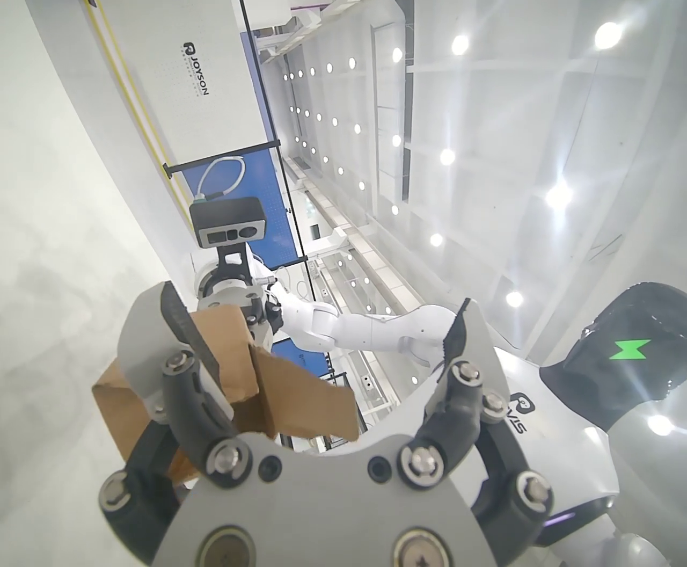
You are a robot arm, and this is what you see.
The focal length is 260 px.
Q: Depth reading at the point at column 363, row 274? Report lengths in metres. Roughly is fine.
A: 7.1 metres
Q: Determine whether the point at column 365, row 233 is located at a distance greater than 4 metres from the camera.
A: yes
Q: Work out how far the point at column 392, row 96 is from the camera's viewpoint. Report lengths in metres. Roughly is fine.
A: 4.9 metres
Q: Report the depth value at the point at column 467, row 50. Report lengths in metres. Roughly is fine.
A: 3.4 metres
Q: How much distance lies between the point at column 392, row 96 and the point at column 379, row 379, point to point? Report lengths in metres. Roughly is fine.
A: 5.8 metres
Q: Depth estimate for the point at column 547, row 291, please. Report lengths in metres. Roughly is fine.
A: 3.7 metres
